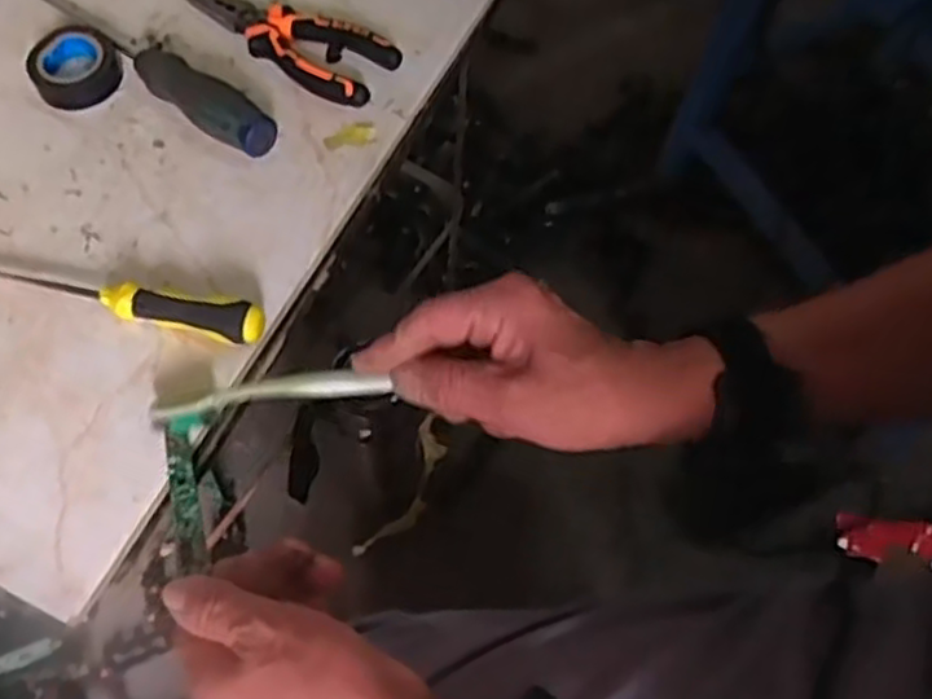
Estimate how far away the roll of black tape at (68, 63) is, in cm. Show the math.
Opposite edges: (26, 68), (122, 68)
Real size: about 5.9 cm
Size in pixels = 122 - 26 = 96 px
Focal length: about 880 px
Distance from the camera = focal length * real size / size in pixels = 880 * 5.9 / 96 = 54.1 cm
